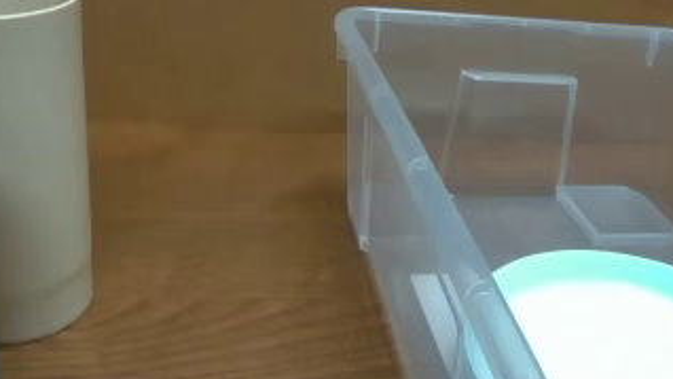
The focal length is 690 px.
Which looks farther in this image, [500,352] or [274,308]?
[274,308]

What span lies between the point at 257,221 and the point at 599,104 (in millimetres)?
269

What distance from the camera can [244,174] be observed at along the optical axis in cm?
54.0

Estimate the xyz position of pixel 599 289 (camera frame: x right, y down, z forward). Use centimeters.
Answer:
(15.7, 5.9, 39.5)

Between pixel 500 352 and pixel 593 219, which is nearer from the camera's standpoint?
pixel 500 352

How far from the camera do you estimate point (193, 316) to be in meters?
0.385

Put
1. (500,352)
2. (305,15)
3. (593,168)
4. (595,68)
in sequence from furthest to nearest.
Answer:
(305,15) > (593,168) > (595,68) > (500,352)

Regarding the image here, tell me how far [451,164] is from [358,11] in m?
0.137

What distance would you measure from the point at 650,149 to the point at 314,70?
0.286 meters

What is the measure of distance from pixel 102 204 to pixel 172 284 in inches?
4.32

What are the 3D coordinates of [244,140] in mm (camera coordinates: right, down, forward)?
(-77, -41, 595)

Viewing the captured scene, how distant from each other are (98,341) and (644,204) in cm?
40.6

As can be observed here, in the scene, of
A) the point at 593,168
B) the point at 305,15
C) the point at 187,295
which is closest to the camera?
the point at 187,295

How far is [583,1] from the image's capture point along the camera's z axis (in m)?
0.589

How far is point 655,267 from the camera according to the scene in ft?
1.290

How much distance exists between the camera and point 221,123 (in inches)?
24.33

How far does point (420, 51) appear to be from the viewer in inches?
18.81

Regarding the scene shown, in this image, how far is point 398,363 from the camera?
14.15 inches

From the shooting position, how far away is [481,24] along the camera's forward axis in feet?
1.546

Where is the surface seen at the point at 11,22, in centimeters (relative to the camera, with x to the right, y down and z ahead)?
(-12.5, -6.5, 27.9)

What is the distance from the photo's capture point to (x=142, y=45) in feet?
1.910

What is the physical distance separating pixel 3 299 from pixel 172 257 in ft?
0.363
